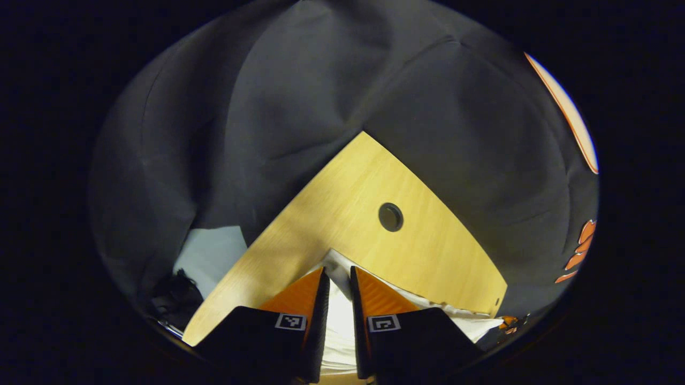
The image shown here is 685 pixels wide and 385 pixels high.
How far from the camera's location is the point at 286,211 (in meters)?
0.22

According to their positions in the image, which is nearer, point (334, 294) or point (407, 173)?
point (334, 294)

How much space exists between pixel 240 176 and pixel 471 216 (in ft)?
1.80

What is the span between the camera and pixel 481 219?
323mm

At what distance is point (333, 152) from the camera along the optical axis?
0.33 metres

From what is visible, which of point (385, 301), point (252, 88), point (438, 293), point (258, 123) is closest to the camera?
point (385, 301)

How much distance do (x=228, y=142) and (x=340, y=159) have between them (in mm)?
204

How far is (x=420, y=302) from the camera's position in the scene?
0.23 metres

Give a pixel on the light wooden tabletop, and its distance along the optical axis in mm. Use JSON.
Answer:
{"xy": [342, 213], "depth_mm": 252}

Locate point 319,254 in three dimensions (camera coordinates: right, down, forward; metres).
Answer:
(-0.028, 0.086, 0.209)

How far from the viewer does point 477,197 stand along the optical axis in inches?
11.55

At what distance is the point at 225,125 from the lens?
0.21 m

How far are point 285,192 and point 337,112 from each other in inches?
8.20

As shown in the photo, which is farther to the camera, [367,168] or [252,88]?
[367,168]

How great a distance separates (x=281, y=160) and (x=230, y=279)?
0.738 ft

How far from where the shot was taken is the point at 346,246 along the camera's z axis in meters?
0.23

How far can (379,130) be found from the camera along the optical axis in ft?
1.10

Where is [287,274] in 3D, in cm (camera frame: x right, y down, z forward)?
(-6.6, 10.7, 18.0)
